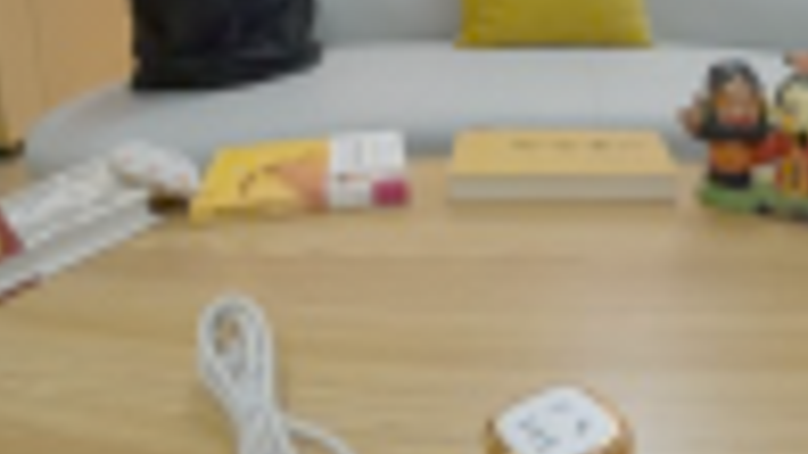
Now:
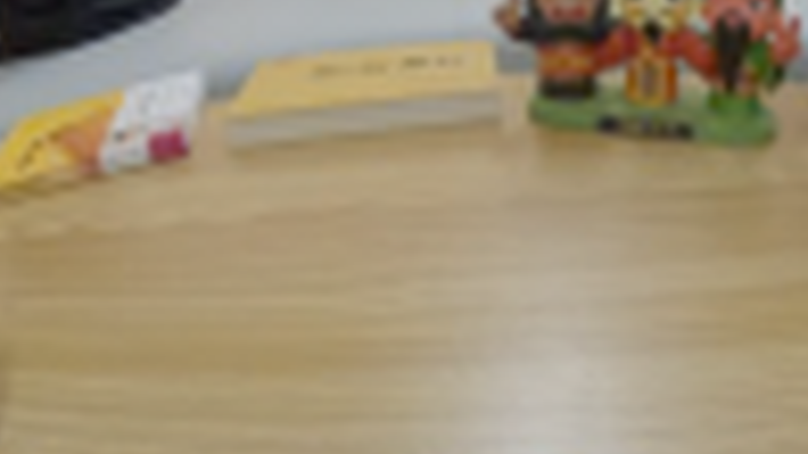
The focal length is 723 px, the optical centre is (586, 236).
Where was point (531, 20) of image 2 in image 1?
[709, 123]
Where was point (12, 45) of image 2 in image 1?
[154, 77]
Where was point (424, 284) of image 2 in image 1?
[646, 316]
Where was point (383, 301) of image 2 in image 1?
[617, 325]
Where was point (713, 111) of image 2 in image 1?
out of view
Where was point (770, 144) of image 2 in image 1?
out of view
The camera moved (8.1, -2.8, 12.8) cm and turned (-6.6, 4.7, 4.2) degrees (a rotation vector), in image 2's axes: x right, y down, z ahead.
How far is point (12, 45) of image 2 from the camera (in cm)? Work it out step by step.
Same point in image 1: (154, 77)
Lens distortion: too large to triangulate
Depth ≈ 89.2 cm
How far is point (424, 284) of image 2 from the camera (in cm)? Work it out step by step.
Same point in image 1: (646, 316)
Lens distortion: small
Without the rotation = (646, 316) rotated by (6.6, -4.7, -4.2) degrees = (589, 230)
Shift in x = 589 - 424 = 165 px
Pixels from centre = 589 - 586 = 3 px
Depth = (focal length × move right - pixels from centre × move ahead) / shift = (723 × 8.1 - 3 × 12.8) / 165 = (5856.3 - 38.4) / 165 = 5817.9 / 165 = 35.3 cm
